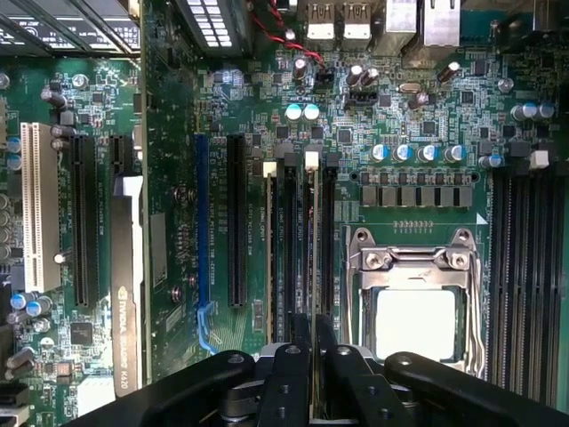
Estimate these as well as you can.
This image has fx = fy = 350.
Question: What is the true 3D distance from the processor socket located at x=415, y=294 to the white latch located at x=311, y=160?
(a) 19 mm
(b) 42 mm
(c) 91 mm
(d) 9 mm
Answer: (c) 91 mm

Question: Calculate the distance from pixel x=440, y=203 to pixel x=477, y=266.
(a) 65 mm
(b) 100 mm
(c) 154 mm
(d) 42 mm
Answer: (d) 42 mm

Question: i need the depth for the white latch located at x=311, y=160
(a) 1758 mm
(b) 167 mm
(c) 802 mm
(d) 366 mm
Answer: (b) 167 mm

Question: Find which of pixel x=324, y=341 and pixel x=477, y=266 lies farther from the camera.
(a) pixel x=324, y=341
(b) pixel x=477, y=266
Answer: (b) pixel x=477, y=266

Question: How far does the processor socket located at x=415, y=294 lie from the point of view of this shot?
(a) 186 mm
(b) 428 mm
(c) 648 mm
(d) 282 mm
Answer: (a) 186 mm

Question: Please report the distance between the lens and pixel x=341, y=72.
(a) 128 mm
(b) 186 mm
(c) 271 mm
(d) 88 mm
Answer: (b) 186 mm

